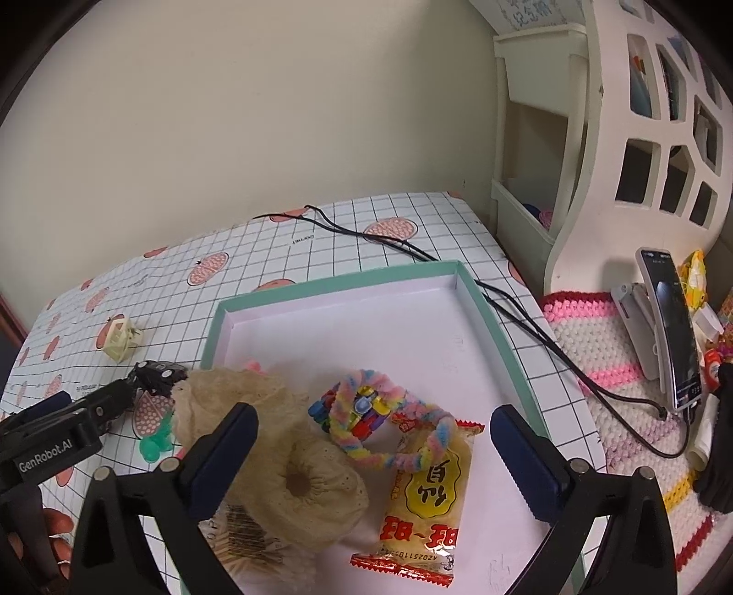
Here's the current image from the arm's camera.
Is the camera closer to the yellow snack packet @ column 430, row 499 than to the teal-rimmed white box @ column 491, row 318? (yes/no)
yes

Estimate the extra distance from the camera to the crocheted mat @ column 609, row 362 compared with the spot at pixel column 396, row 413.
3 cm

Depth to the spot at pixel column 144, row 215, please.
40 cm

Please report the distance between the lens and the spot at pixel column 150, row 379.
19 cm

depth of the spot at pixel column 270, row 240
36 cm

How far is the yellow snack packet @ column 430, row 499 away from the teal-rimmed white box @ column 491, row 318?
13 cm

